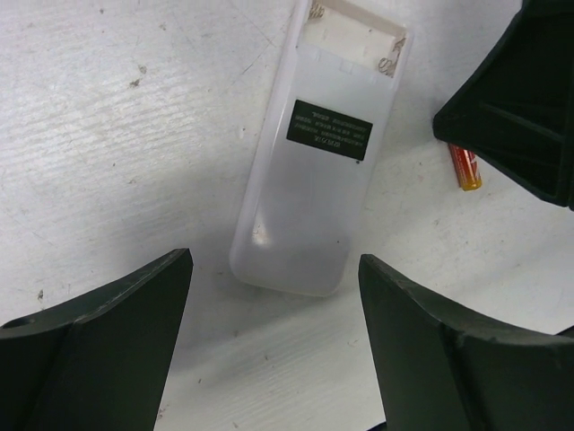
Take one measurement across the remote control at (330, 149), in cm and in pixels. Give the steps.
Real size: about 5.2 cm
Endpoints: (261, 130), (374, 162)
Apparent size = sqrt((374 - 261)^2 + (162 - 130)^2) = 117 px
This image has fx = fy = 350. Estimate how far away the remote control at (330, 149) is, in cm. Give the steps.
Depth = focal length * real size / apparent size = 350 * 5.2 / 117 = 15.6 cm
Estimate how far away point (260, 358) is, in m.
0.179
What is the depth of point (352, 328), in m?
0.191
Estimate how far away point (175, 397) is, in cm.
17.1
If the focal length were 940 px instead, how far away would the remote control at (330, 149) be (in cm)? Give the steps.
Depth = focal length * real size / apparent size = 940 * 5.2 / 117 = 41.8 cm
